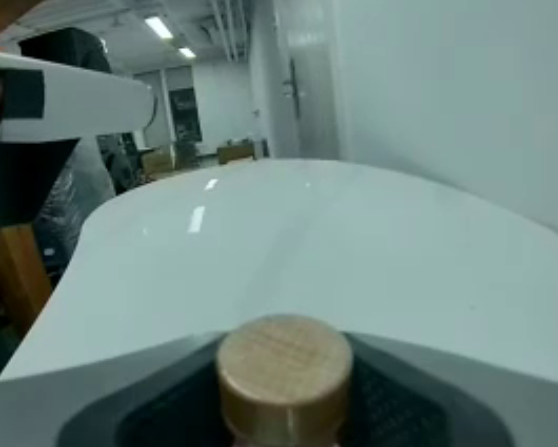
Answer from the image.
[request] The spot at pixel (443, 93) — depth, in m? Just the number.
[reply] 0.40
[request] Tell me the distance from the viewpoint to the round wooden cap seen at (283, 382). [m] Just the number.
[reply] 0.08
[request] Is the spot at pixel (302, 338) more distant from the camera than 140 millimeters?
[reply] No
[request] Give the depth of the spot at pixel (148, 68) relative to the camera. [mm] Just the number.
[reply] 2952
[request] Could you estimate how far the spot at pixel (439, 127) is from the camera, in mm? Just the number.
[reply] 427
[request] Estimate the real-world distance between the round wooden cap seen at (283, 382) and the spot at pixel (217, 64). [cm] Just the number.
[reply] 345
